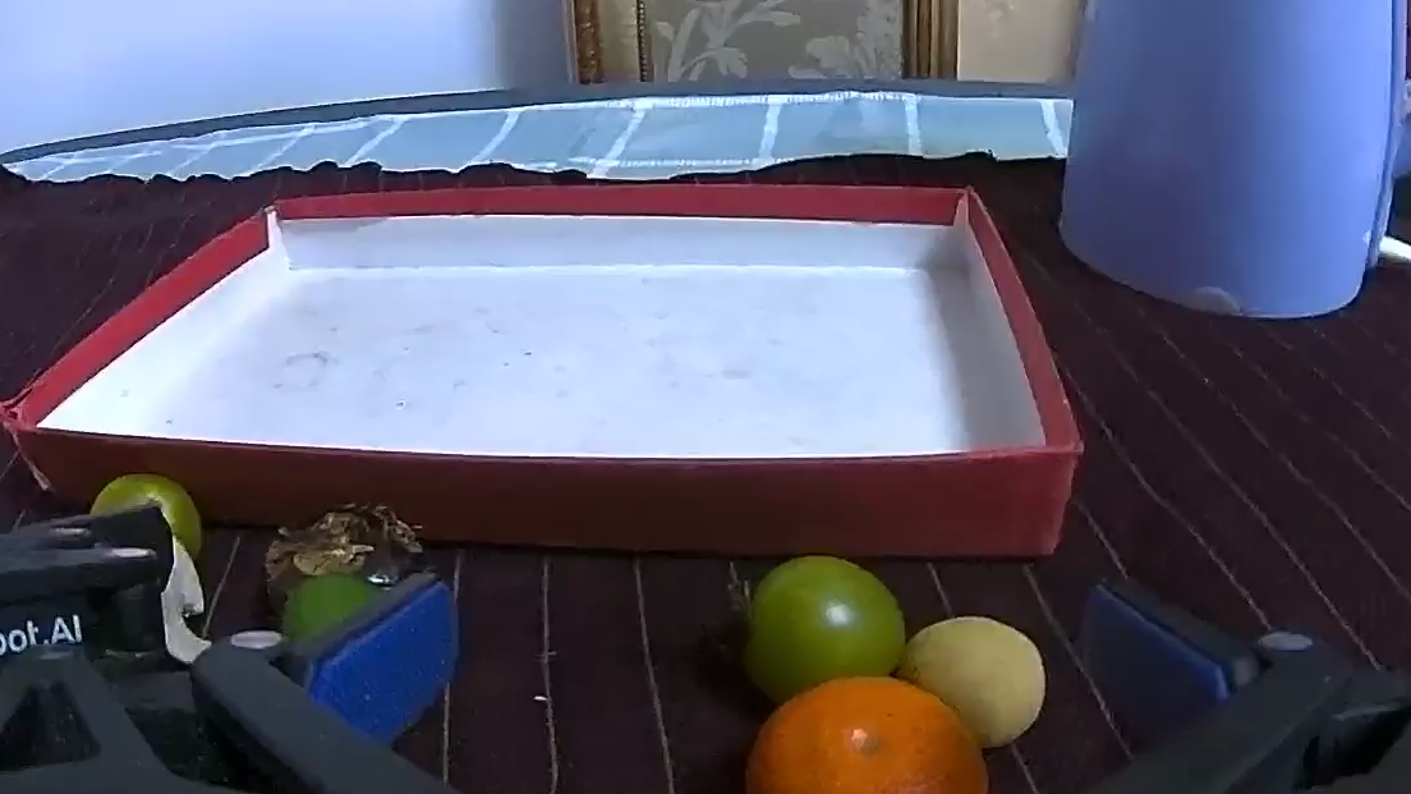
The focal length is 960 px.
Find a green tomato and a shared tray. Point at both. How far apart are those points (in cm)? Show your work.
Green tomato: pixel (825, 622), depth ≈ 18.6 cm
Shared tray: pixel (732, 367), depth ≈ 32.3 cm
Offset in the image plane ≈ 5.4 cm
Depth offset = 32.3 - 18.6 = 13.7 cm
Straight-line distance = sqrt(offset in the image plane^2 + depth offset^2) = sqrt(5.4^2 + 13.7^2) = 14.7 cm
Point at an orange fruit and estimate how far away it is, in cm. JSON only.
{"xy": [860, 760], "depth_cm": 15.2}
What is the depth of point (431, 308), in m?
0.37
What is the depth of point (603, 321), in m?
0.36
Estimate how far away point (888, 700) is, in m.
0.16
